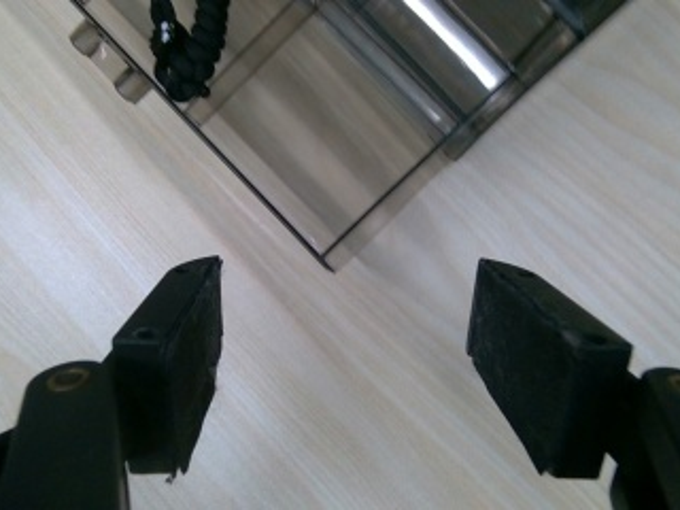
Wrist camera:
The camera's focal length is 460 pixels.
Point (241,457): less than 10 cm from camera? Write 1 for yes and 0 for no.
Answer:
0
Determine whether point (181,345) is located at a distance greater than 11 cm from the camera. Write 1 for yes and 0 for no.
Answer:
0
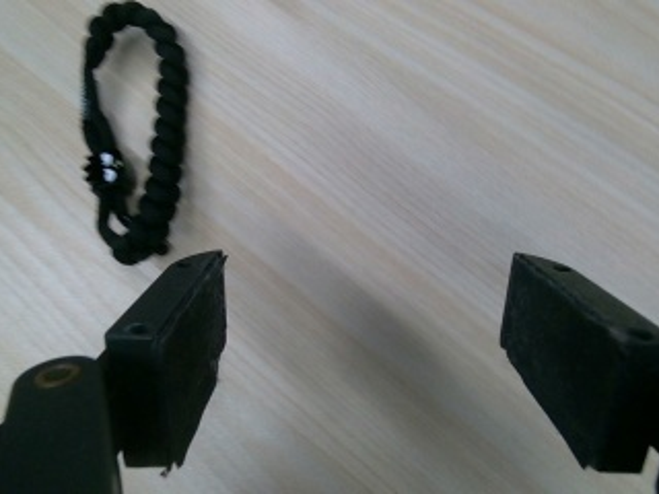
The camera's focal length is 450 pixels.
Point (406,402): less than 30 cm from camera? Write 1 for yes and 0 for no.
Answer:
1
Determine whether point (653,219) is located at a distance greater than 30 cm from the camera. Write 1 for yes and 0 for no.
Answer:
0
